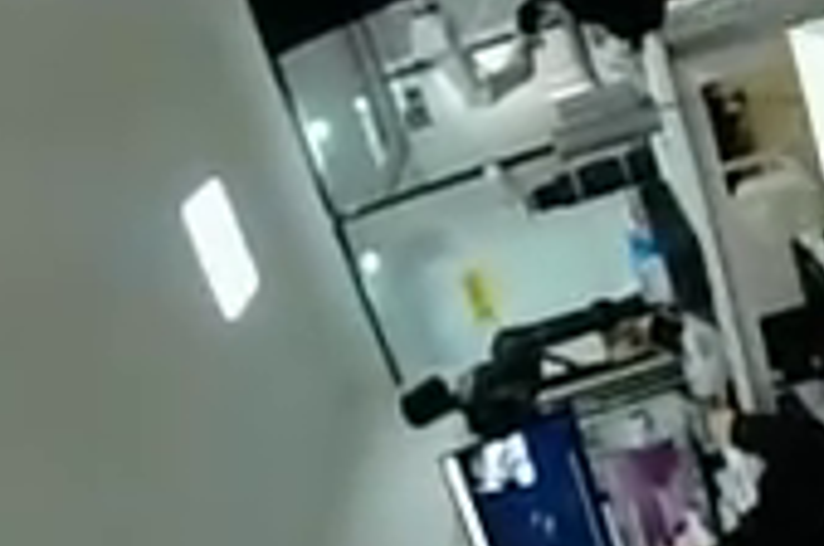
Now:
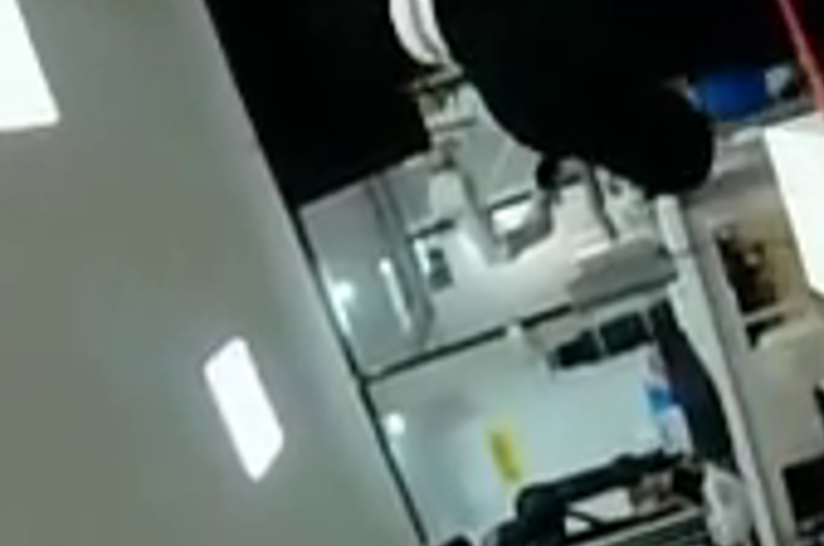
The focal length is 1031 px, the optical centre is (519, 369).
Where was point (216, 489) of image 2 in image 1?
[190, 334]
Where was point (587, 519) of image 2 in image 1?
[563, 362]
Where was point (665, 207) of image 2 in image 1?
[652, 58]
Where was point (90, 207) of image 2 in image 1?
[64, 56]
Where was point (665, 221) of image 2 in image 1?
[651, 72]
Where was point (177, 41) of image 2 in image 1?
out of view
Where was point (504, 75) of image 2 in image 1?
out of view
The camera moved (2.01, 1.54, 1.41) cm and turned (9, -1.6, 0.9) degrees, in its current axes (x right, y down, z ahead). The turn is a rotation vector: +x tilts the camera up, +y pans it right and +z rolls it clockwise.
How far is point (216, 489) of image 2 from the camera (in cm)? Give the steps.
In image 1: (190, 334)
Lens distortion: too large to triangulate
Depth ~ 424.1 cm
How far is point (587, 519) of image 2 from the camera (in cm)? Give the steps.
In image 1: (563, 362)
Lens distortion: small
Without the rotation = (563, 362) rotated by (-9, 1.6, -0.9) degrees = (594, 524)
Parallax in x = 594 - 587 = 7 px, too small to triangulate
Depth ~ 355.7 cm
